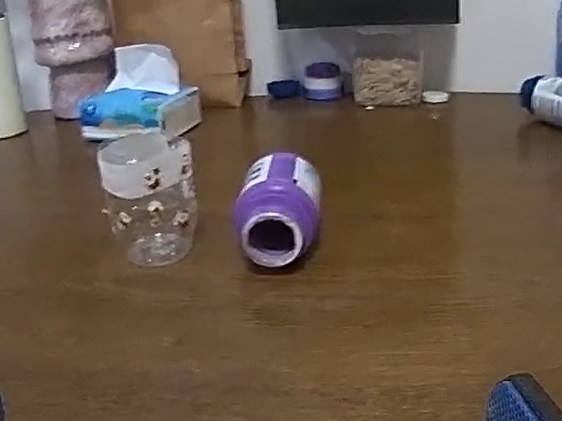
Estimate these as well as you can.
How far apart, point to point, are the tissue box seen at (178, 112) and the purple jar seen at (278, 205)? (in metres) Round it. approx. 0.38 metres
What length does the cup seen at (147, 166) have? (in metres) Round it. approx. 0.11 metres
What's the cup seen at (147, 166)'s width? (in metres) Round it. approx. 0.07 metres
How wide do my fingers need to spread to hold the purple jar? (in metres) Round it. approx. 0.06 metres
